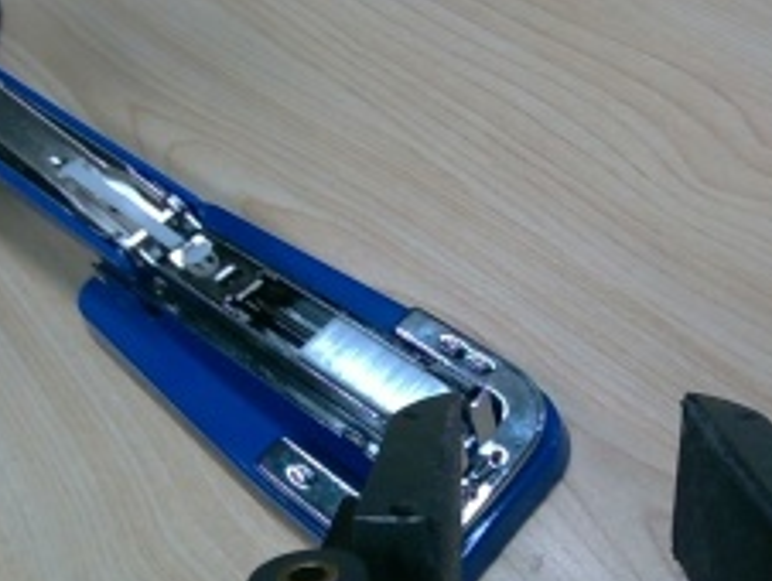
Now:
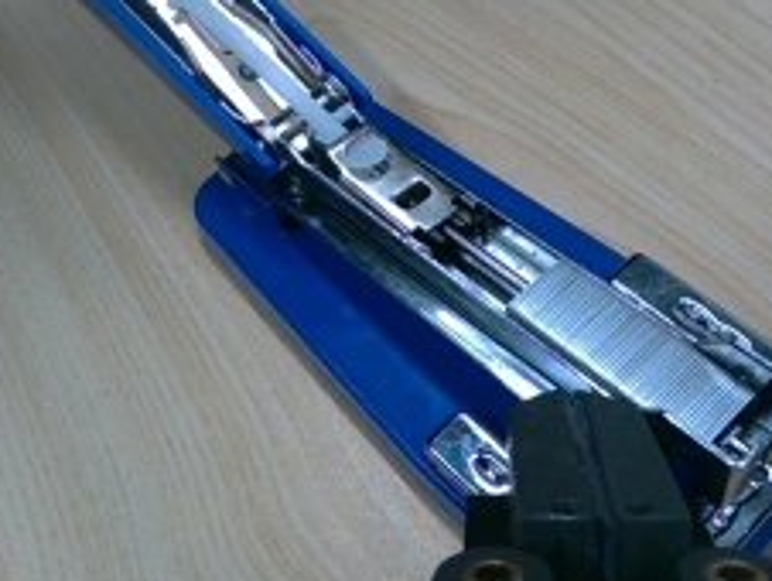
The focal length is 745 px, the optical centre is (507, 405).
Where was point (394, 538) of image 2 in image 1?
[244, 540]
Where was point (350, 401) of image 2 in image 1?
[207, 441]
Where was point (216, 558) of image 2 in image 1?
[106, 573]
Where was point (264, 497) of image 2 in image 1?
[143, 522]
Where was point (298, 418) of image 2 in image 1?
[169, 459]
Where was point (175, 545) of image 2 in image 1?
[73, 566]
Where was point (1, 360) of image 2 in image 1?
out of view
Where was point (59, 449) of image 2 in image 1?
out of view
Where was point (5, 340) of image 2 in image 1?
out of view
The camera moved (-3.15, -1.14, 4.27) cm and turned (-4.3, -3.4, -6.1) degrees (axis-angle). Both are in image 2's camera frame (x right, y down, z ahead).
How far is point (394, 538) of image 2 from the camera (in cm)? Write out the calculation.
In image 1: (244, 540)
Lens distortion: small
With the camera's turn undone = (244, 540) rotated by (4.3, 3.4, 6.1) degrees = (285, 456)
Shift in x = 285 - 394 = -109 px
Pixels from centre = 285 - 507 = -222 px
Depth = (focal length × move right - pixels from centre × move ahead) / shift = (745 × (-3.15) - (-222) × 4.27) / (-109) = (-2346.75 - (-947.94)) / (-109) = -1398.81 / (-109) = 12.8 cm
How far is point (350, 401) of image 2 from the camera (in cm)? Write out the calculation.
In image 1: (207, 441)
Lens distortion: small
With the camera's turn undone = (207, 441) rotated by (4.3, 3.4, 6.1) degrees = (258, 356)
Shift in x = 258 - 350 = -92 px
Pixels from centre = 258 - 507 = -249 px
Depth = (focal length × move right - pixels from centre × move ahead) / shift = (745 × (-3.15) - (-249) × 4.27) / (-92) = (-2346.75 - (-1063.23)) / (-92) = -1283.52 / (-92) = 14.0 cm
